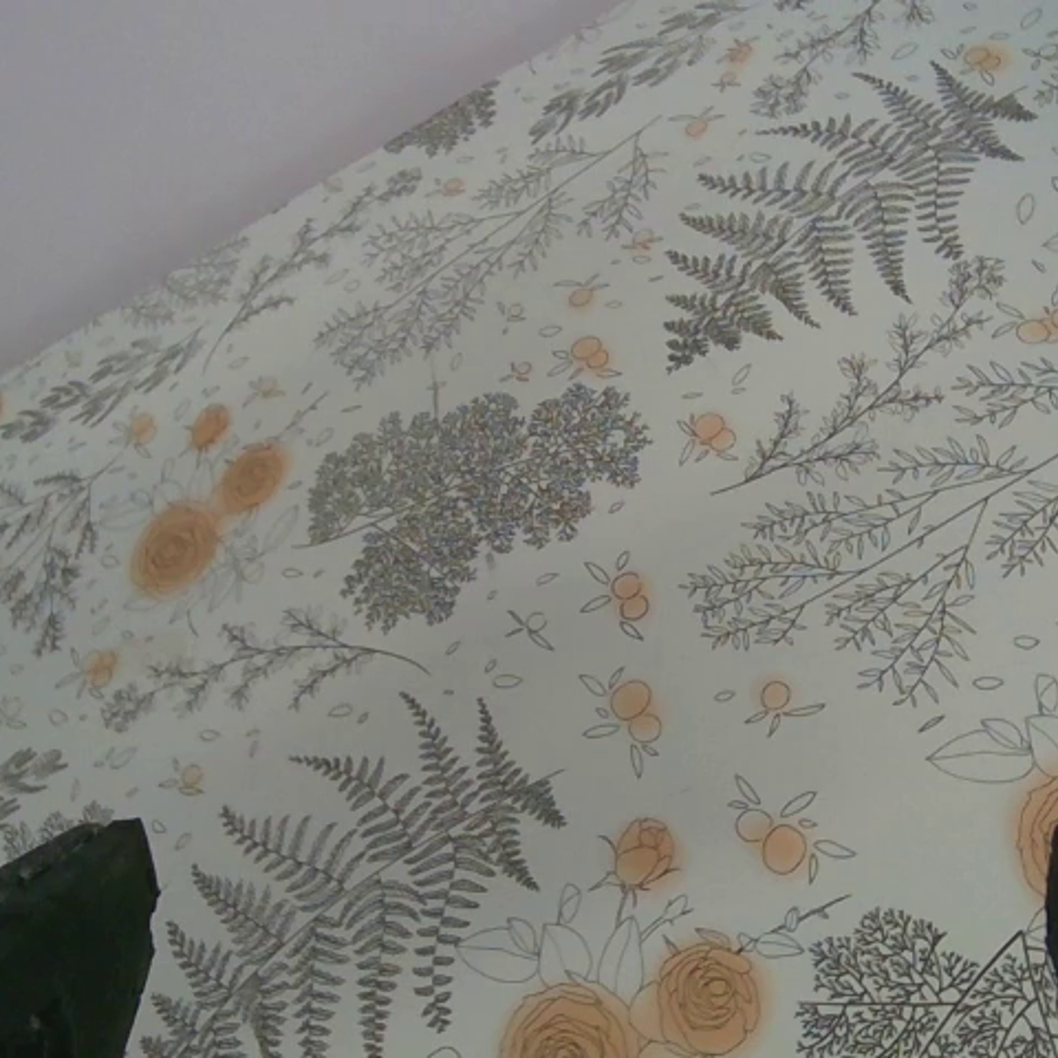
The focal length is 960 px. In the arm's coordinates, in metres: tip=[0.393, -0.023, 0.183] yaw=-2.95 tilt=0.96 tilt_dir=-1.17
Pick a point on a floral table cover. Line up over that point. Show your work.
Floral table cover: at (873, 441)
Going straight down, the gripper lands at: (802, 970)
Offset right in the image ≈ 0.040 m
Offset up in the image ≈ 0.148 m
Image right, in the arm's axes = (cos(yaw), sin(yaw)) = (cos(-2.95), sin(-2.95)) = (-0.982, -0.190)
Image up, in the arm's axes = (-sin(yaw), cos(yaw)) = (0.190, -0.982)
Move = offset right × image right + offset up × image up = 0.040 × (-0.982, -0.190) + 0.148 × (0.190, -0.982) = (-0.011, -0.153) m
Target = tip + move = (0.393, -0.023) + (-0.011, -0.153) = (0.382, -0.176) m
Length of the move = √((-0.011)² + (-0.153)²) = 0.153 m
Lined up before the move (within 0.02 m)? 0.153 ≥ 0.02, so no
